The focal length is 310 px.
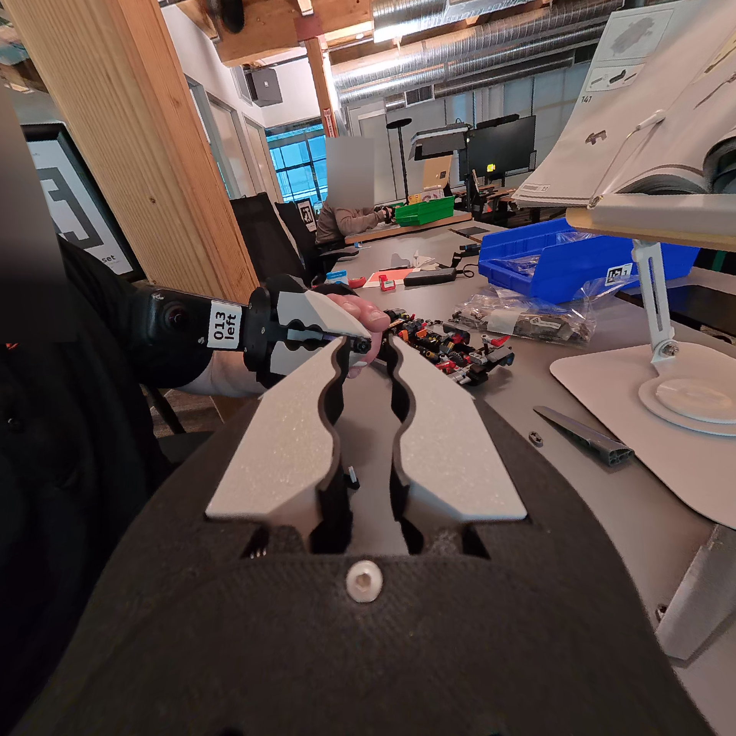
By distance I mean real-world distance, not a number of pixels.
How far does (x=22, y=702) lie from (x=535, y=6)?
24.744 feet

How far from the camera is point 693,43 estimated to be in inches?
10.92

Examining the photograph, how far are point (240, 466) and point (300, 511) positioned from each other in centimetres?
1.8

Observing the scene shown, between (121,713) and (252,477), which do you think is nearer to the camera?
(121,713)

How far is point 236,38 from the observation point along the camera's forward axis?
13.245 feet

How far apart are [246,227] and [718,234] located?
154.4cm

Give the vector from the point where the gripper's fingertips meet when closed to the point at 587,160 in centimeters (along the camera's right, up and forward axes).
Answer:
(23.4, 20.7, 17.7)

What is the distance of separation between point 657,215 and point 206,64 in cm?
554.0

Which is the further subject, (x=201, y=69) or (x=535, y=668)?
(x=201, y=69)

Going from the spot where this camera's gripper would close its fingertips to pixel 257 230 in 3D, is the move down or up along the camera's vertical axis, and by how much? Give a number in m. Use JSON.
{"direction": "up", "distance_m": 0.622}

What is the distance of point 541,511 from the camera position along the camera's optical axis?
0.211 ft

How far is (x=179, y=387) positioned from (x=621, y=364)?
58.2 cm

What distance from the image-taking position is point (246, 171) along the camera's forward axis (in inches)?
182.77

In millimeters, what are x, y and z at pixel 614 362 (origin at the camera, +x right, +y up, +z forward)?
(282, 6, 354)

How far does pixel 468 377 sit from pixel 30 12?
2.834ft

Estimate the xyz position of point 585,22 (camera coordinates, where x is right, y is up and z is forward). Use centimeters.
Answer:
(329.1, 523.4, 467.2)

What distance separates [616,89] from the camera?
1.097 feet

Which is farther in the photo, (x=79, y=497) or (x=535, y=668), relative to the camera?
(x=79, y=497)

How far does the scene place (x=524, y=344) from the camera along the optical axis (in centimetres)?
43.5

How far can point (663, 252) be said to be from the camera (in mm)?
495

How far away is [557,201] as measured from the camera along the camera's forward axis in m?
0.347

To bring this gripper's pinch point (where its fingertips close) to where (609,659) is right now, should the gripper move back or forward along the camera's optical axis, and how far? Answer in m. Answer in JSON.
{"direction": "back", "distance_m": 0.111}

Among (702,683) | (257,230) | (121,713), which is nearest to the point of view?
(121,713)

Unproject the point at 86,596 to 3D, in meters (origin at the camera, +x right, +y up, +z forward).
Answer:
(-0.229, -0.186, 0.251)

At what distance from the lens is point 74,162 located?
0.642m

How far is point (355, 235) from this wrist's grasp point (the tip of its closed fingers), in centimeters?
188.9

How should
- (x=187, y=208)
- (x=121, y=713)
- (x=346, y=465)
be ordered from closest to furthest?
(x=121, y=713), (x=346, y=465), (x=187, y=208)
